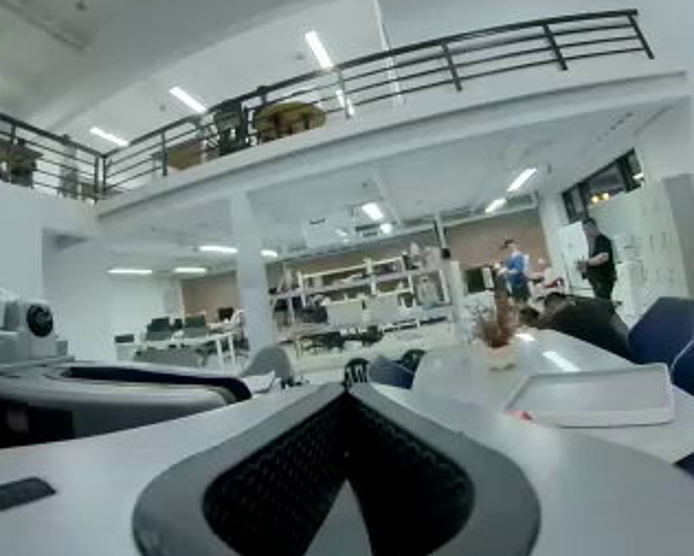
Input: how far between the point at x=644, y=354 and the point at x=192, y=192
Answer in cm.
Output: 414.2 centimeters
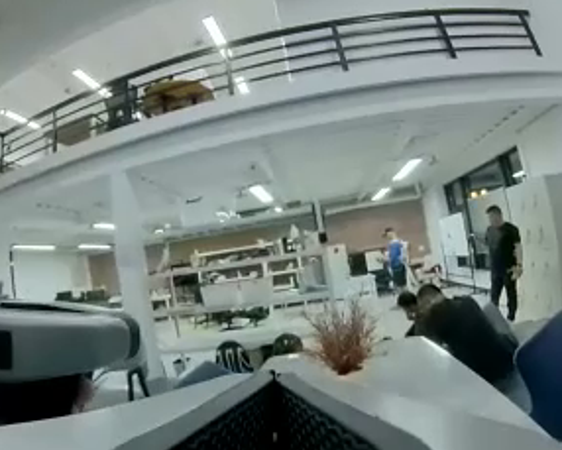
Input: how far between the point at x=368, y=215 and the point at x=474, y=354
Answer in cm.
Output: 504.0 centimeters
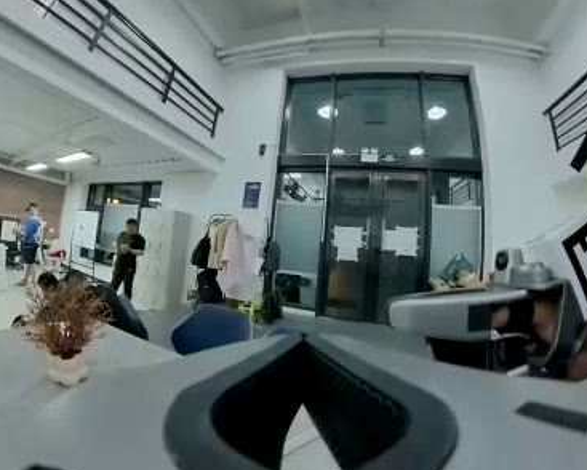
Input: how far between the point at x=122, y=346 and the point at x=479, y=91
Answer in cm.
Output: 513.2 centimeters
